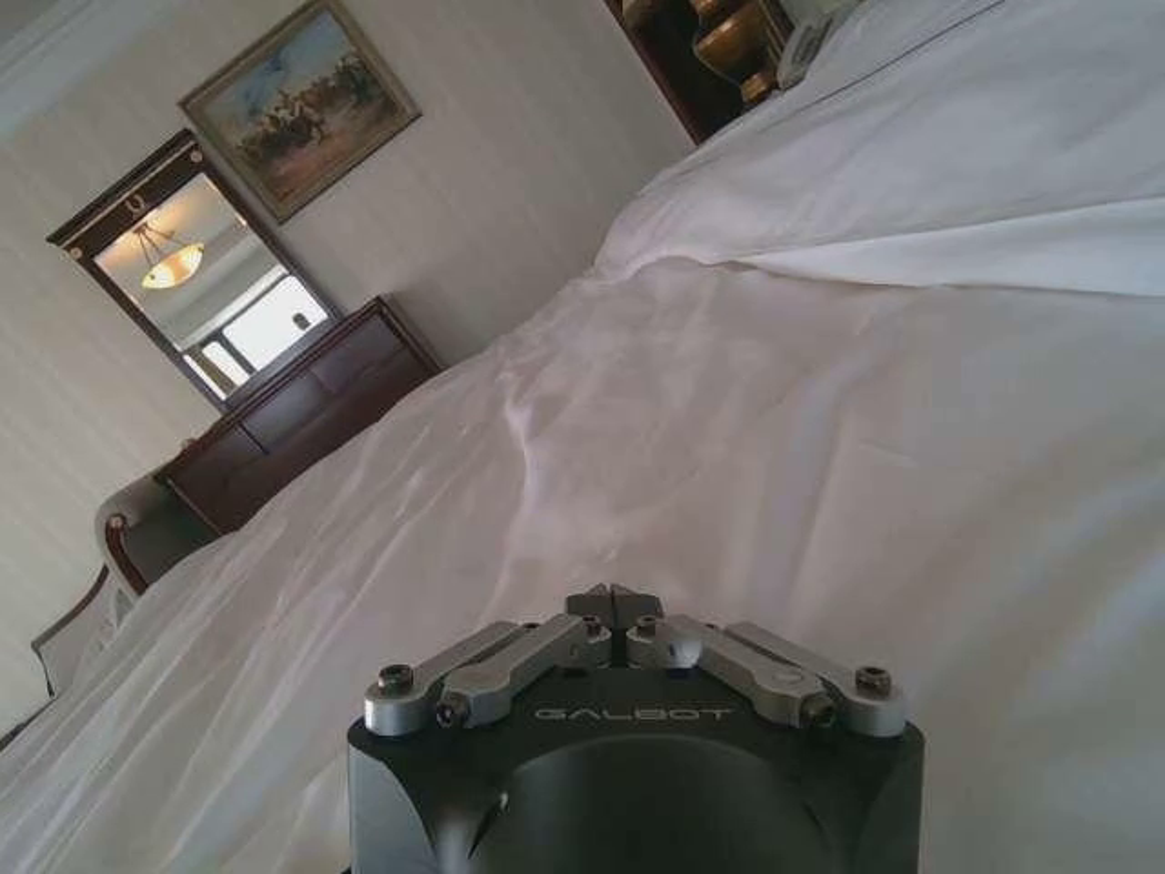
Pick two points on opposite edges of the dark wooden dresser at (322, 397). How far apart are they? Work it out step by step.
Real span: about 111.9 cm
Edges: (188, 506), (409, 328)
Span in pixels = sqrt((409 - 188)^2 + (506 - 328)^2) = 284 px
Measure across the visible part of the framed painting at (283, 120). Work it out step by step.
Real span: about 76.6 cm
Edges: (229, 163), (374, 50)
Span in pixels = sqrt((374 - 229)^2 + (163 - 50)^2) = 184 px
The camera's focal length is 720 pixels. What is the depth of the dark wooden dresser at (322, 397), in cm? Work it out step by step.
Depth = focal length * real span / span in pixels = 720 * 111.9 / 284 = 283.7 cm
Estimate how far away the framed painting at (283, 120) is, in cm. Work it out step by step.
Depth = focal length * real span / span in pixels = 720 * 76.6 / 184 = 299.7 cm
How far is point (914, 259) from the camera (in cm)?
33.8
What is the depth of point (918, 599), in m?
0.19
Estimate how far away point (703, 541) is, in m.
0.27
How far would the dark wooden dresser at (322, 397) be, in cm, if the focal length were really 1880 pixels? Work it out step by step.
Depth = focal length * real span / span in pixels = 1880 * 111.9 / 284 = 740.7 cm
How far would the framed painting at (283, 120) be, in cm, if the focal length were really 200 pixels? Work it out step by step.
Depth = focal length * real span / span in pixels = 200 * 76.6 / 184 = 83.3 cm
